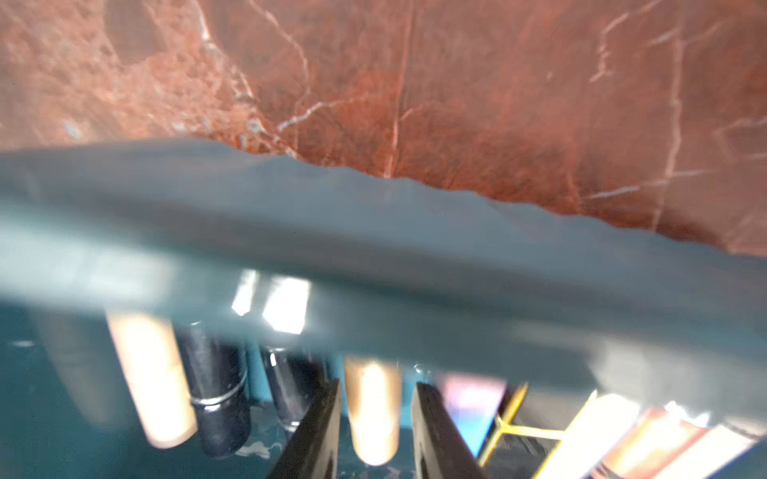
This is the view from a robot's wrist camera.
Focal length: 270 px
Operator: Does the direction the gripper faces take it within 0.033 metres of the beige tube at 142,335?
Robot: no
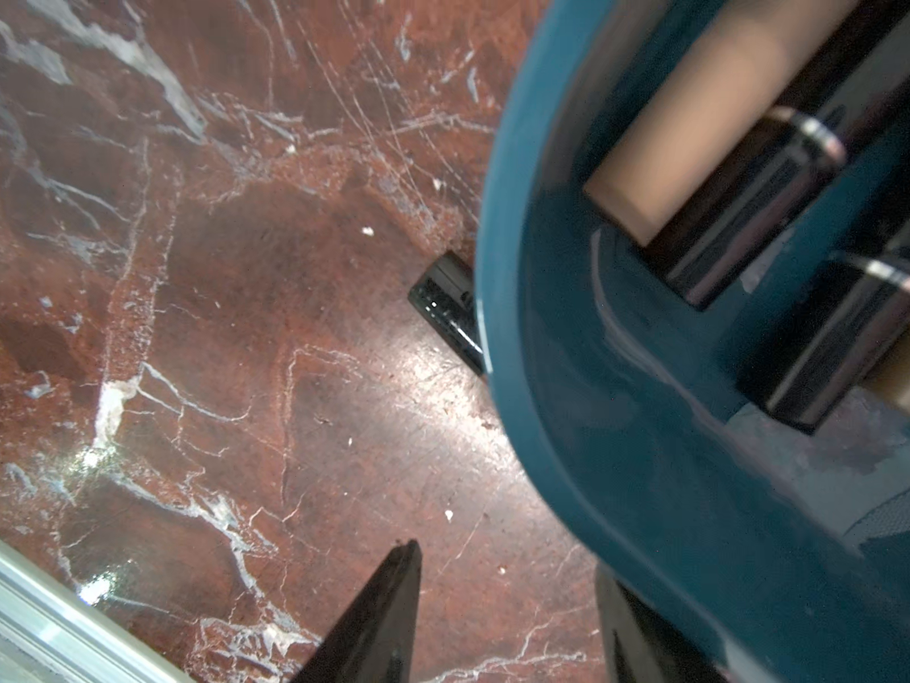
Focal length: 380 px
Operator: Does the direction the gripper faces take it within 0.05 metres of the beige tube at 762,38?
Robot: no
